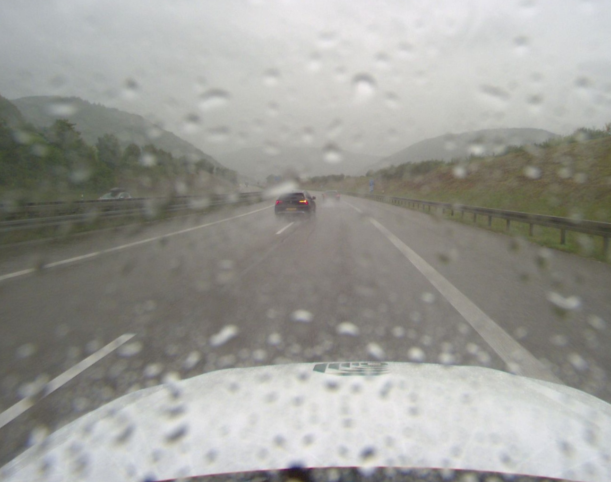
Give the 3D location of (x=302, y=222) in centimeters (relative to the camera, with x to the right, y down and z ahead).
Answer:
(-3, -93, 2198)

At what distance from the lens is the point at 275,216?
22.1 meters

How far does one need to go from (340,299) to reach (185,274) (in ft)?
11.8

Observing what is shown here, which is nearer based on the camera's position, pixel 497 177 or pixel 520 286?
pixel 520 286

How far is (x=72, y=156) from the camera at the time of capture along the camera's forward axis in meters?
64.6

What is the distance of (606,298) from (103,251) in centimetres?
1169

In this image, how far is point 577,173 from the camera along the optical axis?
22.2 meters

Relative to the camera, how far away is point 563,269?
792 cm

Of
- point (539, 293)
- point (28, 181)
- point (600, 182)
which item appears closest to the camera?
point (539, 293)

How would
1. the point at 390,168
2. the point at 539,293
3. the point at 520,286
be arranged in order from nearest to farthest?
1. the point at 539,293
2. the point at 520,286
3. the point at 390,168

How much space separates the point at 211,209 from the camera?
3672 centimetres

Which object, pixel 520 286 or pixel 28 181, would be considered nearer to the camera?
pixel 520 286

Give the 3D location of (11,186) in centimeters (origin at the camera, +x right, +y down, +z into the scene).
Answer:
(-3028, -582, 5034)

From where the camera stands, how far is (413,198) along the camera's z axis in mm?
52491

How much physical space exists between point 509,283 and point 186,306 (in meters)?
4.79

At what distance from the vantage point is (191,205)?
3182 centimetres

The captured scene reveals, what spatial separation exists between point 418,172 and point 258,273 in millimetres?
69400

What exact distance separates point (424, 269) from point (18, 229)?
42.3 ft

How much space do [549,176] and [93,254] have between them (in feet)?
76.9

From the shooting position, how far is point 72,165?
62.8 meters

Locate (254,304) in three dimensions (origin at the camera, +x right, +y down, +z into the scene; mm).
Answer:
(-652, 821, 6419)

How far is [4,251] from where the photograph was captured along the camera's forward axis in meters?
14.9

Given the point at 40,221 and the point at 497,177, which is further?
the point at 497,177
